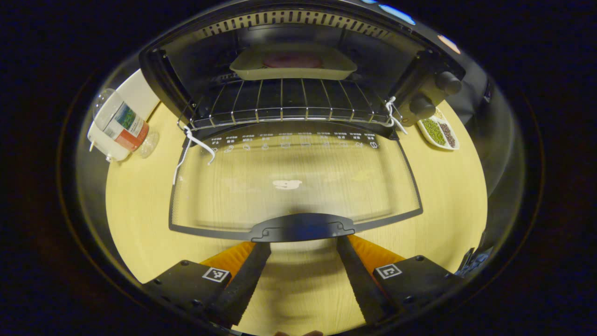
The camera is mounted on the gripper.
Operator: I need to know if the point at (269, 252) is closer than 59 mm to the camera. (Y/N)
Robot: N.
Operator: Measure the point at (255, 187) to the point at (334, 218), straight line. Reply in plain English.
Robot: Straight-line distance, the point at (255, 187) to the point at (334, 218): 92 mm.
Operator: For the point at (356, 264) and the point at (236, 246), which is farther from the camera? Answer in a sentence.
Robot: Of the two, the point at (356, 264) and the point at (236, 246), the farther is the point at (236, 246).
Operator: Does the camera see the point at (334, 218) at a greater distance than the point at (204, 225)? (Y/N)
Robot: N.
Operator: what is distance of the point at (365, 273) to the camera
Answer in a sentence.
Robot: Relative to the camera, the point at (365, 273) sits at a depth of 67 mm.
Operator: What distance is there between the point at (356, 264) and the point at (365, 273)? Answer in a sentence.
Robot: In the real scene, the point at (356, 264) and the point at (365, 273) are separated by 15 mm, point to point.
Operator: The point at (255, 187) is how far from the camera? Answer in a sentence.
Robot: As far as I can tell, the point at (255, 187) is 160 mm from the camera.
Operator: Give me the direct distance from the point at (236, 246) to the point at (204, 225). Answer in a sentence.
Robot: The real-world distance between the point at (236, 246) and the point at (204, 225) is approximately 60 mm.
